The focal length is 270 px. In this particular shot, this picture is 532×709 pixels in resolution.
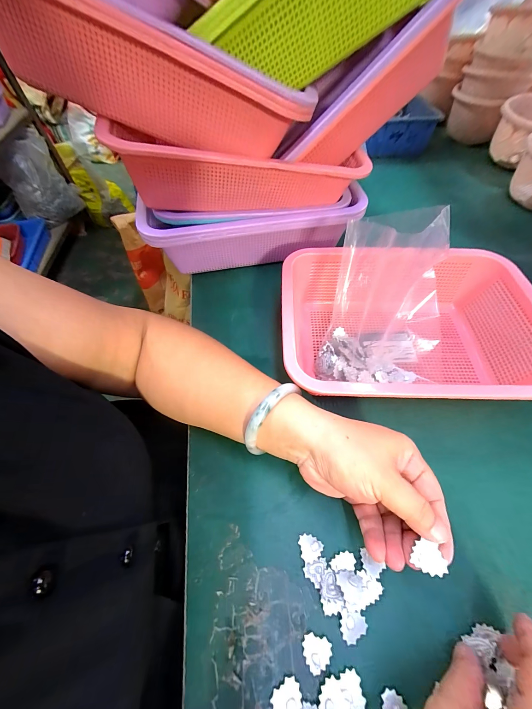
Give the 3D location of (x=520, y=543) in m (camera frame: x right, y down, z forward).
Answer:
(0.219, 0.162, 0.230)

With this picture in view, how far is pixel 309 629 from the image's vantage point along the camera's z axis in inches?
7.85

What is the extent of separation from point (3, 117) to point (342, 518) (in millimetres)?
1677

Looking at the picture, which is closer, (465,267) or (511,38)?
(465,267)

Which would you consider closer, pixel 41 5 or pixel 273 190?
pixel 41 5

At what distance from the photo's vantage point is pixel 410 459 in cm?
19.3

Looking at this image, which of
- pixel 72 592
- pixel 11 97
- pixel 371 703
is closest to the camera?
pixel 72 592

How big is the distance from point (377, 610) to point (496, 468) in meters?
0.174

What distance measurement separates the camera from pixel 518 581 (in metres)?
0.216

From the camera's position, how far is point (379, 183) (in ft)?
1.789

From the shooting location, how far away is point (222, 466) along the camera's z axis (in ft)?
0.879

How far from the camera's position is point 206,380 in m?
0.237

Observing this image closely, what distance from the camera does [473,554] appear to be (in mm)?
225

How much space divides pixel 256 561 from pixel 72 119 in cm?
278.8

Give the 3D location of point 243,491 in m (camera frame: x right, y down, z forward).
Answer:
(-0.021, 0.130, 0.254)

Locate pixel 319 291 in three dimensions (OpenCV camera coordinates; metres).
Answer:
(0.073, -0.085, 0.362)

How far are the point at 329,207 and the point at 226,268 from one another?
164 millimetres

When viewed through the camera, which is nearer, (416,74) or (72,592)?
(72,592)

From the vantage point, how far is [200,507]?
0.246 m

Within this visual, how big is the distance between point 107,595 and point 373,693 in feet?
0.623

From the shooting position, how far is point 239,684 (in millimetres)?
186

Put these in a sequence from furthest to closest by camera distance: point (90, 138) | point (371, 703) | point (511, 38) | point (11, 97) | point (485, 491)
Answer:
point (90, 138) → point (11, 97) → point (511, 38) → point (485, 491) → point (371, 703)

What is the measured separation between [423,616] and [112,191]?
2102mm
